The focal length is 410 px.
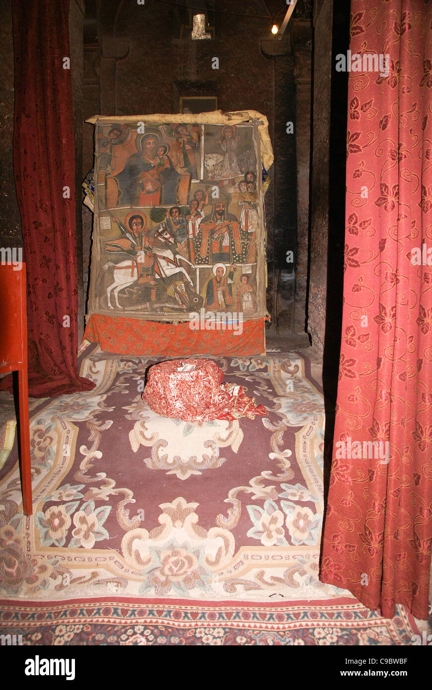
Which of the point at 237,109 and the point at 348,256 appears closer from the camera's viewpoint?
the point at 348,256

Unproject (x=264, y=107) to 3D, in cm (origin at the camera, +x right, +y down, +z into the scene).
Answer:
(79, -382, 664)

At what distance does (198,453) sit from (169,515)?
49cm

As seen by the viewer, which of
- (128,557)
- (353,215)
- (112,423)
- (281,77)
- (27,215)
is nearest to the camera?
(353,215)

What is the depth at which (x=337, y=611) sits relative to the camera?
178 cm

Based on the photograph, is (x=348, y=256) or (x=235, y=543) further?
(x=235, y=543)

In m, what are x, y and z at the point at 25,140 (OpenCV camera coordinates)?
(-1.49, -1.60, 3.21)

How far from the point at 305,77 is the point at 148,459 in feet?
19.8

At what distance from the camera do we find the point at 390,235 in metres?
1.49

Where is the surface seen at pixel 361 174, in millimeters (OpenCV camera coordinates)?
(533, -624, 1510)

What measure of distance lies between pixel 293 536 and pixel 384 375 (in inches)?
41.8

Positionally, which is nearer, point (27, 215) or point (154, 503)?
point (154, 503)

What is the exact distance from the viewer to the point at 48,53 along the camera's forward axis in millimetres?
3135

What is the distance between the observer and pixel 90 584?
1952 millimetres

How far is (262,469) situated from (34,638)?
1.37m

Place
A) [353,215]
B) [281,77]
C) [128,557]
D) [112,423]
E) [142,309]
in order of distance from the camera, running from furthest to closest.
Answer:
[281,77] → [142,309] → [112,423] → [128,557] → [353,215]

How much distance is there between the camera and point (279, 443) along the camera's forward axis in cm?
261

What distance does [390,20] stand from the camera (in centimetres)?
142

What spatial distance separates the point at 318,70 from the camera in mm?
3762

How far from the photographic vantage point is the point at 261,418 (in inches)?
108

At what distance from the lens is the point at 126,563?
203 centimetres

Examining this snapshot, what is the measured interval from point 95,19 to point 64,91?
4.42 metres

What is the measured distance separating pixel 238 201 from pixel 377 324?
312 cm
